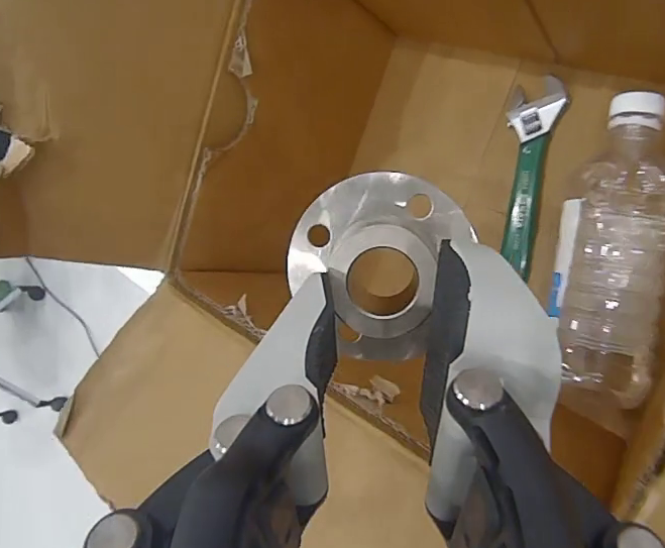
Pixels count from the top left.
which of the spot at pixel (24, 384) and the metal flange at (356, 200) does the camera see from farther away
Format: JSON Answer: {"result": "spot at pixel (24, 384)"}
Compute the depth of the spot at pixel (296, 216) in camera coordinates. [cm] Format: JSON Answer: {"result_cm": 41.8}
How long would a straight line from the spot at pixel (296, 216) to the spot at pixel (24, 384) be in cm? Format: JSON Answer: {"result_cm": 219.4}
What is the distance between the camera and the spot at pixel (139, 453) in cm? Format: JSON Answer: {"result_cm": 28.7}
What's the depth to the spot at pixel (281, 395) in cm? Format: JSON Answer: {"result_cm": 8.8}
The spot at pixel (586, 176) — depth in cm? Format: JSON Answer: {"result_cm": 28.4}
distance camera the spot at pixel (279, 373)
[cm] Format: JSON Answer: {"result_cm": 9.8}
